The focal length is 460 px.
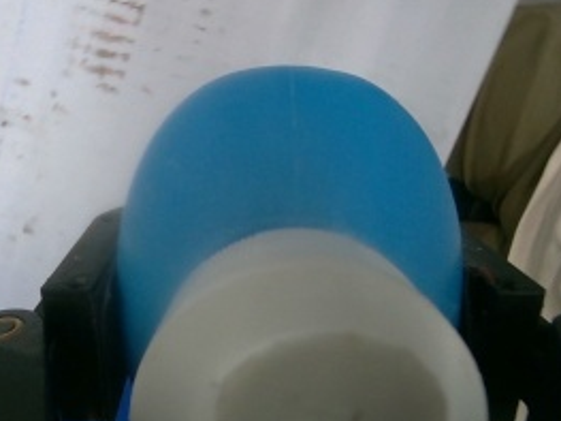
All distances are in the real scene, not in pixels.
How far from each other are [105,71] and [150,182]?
0.821 feet

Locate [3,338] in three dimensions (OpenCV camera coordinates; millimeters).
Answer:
(-42, 20, 65)

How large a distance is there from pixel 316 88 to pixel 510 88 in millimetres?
380

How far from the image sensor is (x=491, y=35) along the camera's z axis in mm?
311

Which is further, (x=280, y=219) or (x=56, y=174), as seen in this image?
(x=56, y=174)

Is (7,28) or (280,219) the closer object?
(280,219)

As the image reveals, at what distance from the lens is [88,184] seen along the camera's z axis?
31.0 centimetres

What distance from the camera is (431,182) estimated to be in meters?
0.087

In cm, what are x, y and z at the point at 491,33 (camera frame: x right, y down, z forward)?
(13.3, -11.3, 31.1)

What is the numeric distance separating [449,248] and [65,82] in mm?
290

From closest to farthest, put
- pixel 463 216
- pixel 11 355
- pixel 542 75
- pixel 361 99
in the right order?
pixel 11 355 → pixel 361 99 → pixel 542 75 → pixel 463 216

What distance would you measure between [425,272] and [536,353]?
0.022 metres

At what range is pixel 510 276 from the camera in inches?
3.38

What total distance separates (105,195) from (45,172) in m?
0.045

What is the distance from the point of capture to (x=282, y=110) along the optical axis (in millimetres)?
82

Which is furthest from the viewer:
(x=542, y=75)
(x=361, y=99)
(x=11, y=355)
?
(x=542, y=75)

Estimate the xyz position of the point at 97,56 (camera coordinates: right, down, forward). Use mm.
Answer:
(-122, -103, 295)

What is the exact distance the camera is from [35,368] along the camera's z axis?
0.060 meters

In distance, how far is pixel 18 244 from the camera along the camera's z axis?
0.314 m

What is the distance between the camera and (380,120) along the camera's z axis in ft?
0.282

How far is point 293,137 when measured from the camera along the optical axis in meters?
0.080

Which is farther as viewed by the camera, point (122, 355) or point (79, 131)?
point (79, 131)
